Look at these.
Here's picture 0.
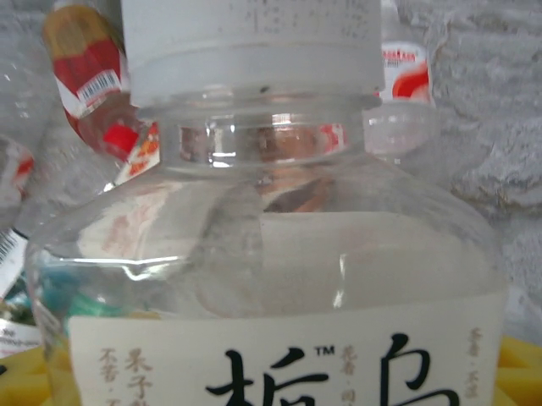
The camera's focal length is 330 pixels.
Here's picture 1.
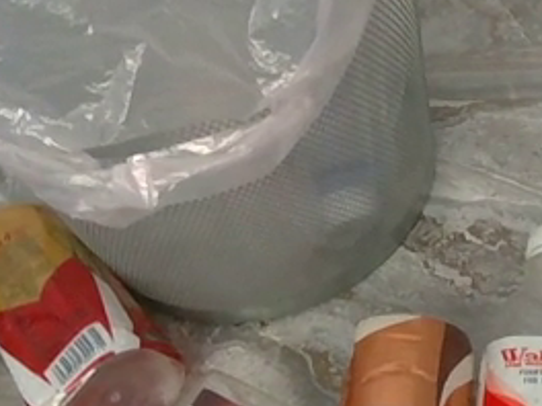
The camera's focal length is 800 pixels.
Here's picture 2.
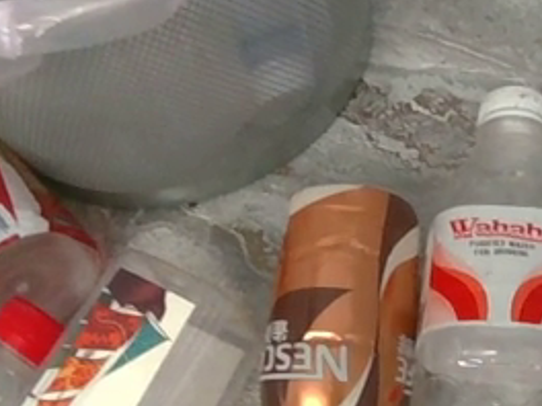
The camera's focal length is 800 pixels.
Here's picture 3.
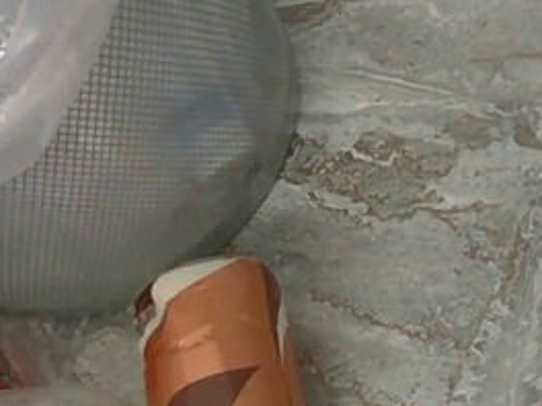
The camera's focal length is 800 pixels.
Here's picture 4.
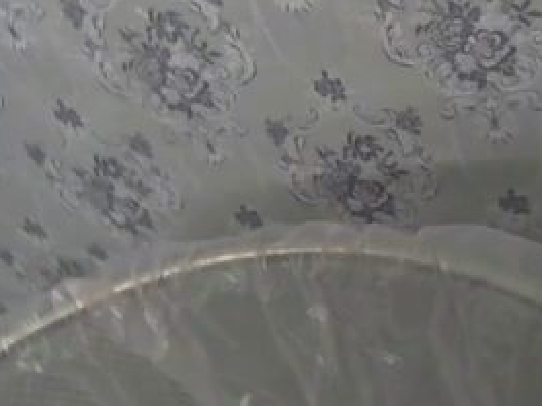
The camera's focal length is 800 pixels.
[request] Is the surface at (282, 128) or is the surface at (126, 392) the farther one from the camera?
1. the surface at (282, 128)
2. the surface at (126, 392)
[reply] 1
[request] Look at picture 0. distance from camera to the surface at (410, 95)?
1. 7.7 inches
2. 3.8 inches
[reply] 1
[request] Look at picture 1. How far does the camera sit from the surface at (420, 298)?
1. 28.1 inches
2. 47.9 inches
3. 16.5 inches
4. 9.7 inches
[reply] 3
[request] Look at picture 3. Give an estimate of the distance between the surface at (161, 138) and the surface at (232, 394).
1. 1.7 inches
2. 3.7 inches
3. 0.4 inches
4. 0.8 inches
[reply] 2
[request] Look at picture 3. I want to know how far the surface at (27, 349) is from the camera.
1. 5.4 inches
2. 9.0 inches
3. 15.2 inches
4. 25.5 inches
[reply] 3
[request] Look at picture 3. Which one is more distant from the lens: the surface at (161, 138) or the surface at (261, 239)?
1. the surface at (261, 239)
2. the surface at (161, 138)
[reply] 1
